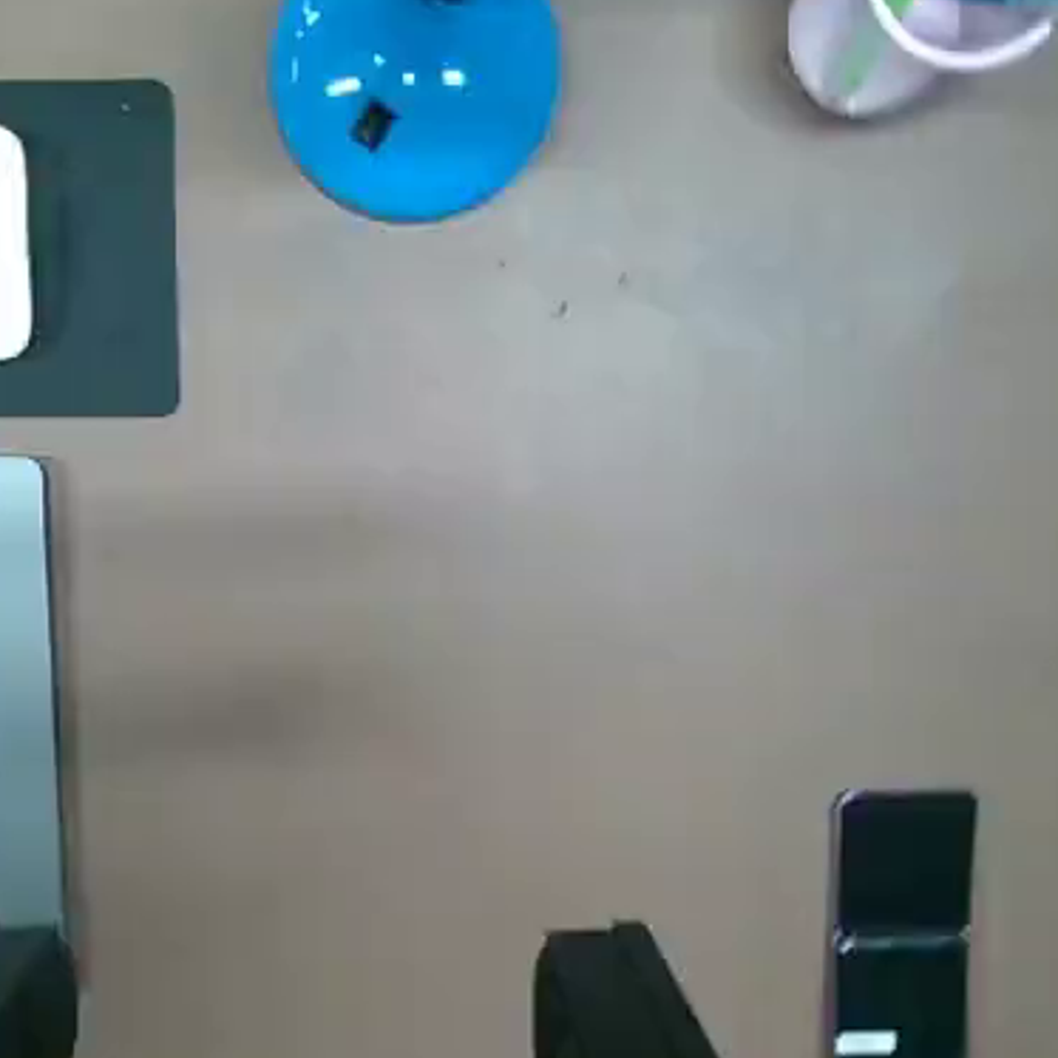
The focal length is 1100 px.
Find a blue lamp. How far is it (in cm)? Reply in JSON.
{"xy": [415, 35], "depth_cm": 51.6}
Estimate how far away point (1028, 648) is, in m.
0.559
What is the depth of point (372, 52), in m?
0.519
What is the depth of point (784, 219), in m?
0.530
